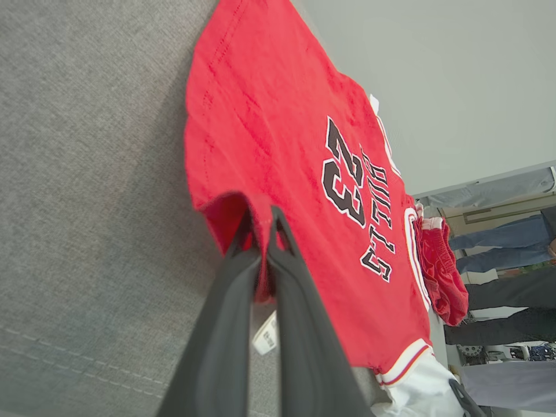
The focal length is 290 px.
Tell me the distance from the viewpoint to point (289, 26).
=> about 24.2 cm
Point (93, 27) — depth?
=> about 11.3 cm
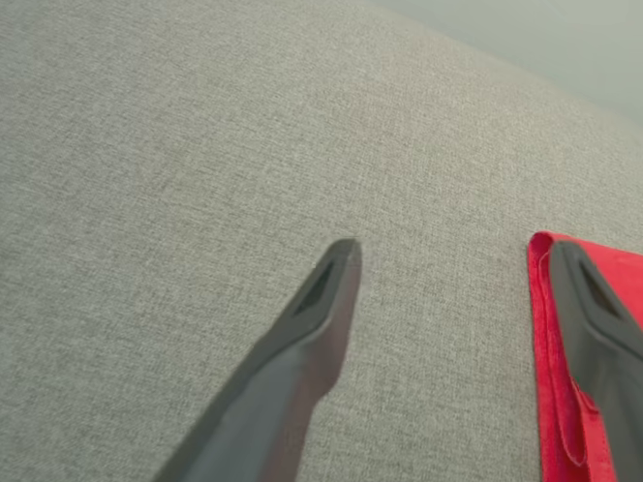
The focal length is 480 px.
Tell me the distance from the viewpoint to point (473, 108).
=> about 30.7 cm
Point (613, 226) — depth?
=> about 26.0 cm
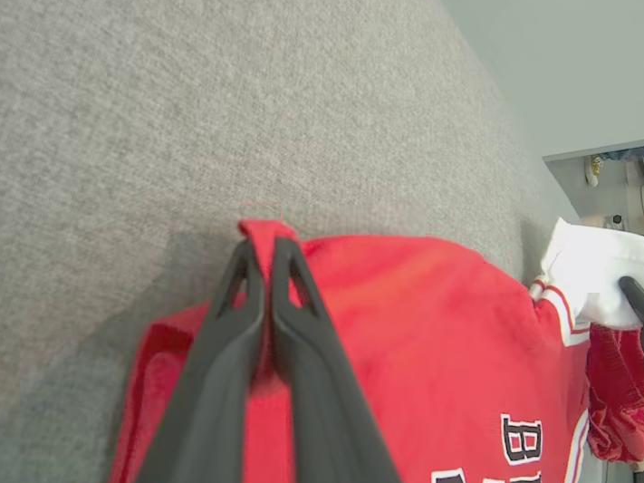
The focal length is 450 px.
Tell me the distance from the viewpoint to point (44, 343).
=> about 7.7 cm
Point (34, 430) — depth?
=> about 7.5 cm
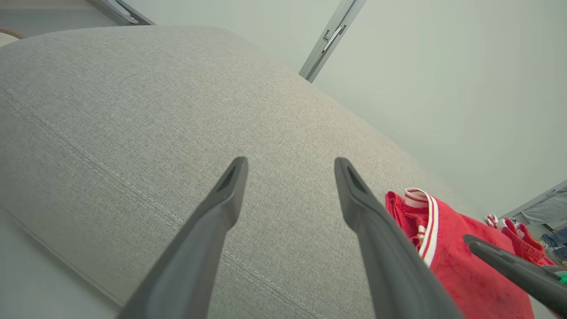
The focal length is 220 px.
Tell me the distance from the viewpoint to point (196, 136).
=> about 23.3 cm
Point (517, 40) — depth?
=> about 57.1 cm
